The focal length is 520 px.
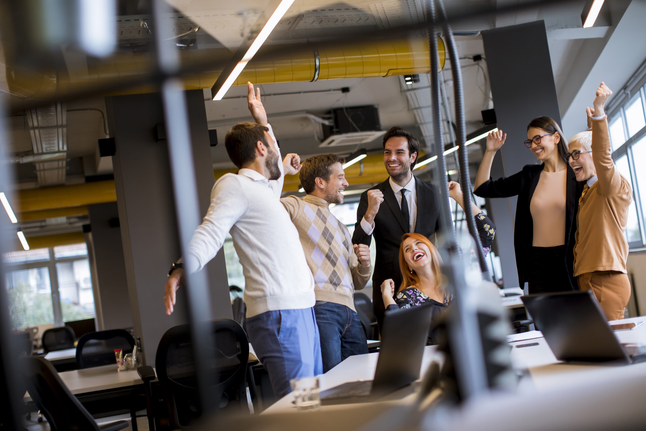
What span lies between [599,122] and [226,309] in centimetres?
371

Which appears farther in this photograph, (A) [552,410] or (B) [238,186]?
(B) [238,186]

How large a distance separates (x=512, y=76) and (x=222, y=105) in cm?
398

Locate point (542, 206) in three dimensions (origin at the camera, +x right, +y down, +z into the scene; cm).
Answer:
(113, -5, 271)

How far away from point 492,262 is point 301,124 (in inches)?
195

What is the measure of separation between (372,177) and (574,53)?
473 cm

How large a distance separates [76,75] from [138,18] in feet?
11.0

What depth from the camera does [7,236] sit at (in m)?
0.94

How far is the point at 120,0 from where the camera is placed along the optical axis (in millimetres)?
4004

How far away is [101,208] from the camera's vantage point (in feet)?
34.2

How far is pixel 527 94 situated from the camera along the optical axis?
4.60 meters

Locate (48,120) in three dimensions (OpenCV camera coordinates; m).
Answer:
(-3.18, -1.11, 6.09)

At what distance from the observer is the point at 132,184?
480cm

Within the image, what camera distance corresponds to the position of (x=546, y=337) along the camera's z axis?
57.6 inches

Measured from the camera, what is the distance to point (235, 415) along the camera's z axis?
91cm

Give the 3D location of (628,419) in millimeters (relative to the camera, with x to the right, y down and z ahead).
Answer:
(348, 232, 598)

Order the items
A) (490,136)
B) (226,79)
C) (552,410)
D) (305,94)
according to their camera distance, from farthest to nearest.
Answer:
(305,94)
(226,79)
(490,136)
(552,410)

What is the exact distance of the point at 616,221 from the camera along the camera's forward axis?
229cm

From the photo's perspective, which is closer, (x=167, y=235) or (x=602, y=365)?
(x=602, y=365)

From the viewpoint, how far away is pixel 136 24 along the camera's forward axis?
13.9 ft

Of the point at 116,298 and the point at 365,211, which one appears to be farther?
the point at 116,298

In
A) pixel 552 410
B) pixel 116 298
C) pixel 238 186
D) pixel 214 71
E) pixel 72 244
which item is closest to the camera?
pixel 552 410

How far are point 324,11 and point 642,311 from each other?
16.5 feet
